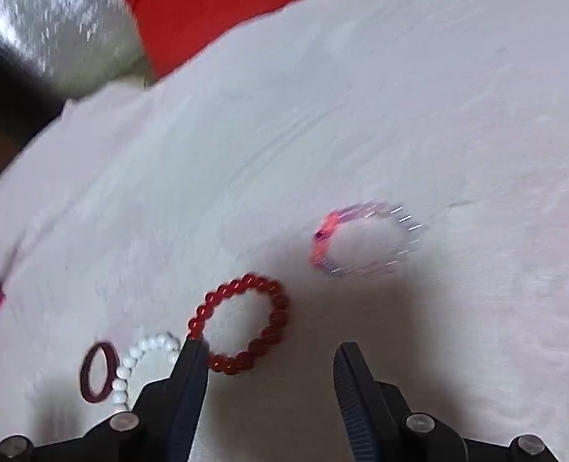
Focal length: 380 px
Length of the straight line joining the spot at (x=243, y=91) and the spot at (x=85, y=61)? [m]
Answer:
I get 0.738 metres.
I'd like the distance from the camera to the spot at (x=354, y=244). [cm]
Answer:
Its depth is about 19.8 centimetres.
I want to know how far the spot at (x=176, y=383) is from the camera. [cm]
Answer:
The depth is 9.3 centimetres.
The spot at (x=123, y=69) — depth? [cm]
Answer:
That's 88.8 centimetres.
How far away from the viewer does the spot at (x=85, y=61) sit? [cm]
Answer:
84.8 centimetres or so.
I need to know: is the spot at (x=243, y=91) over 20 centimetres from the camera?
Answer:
Yes.
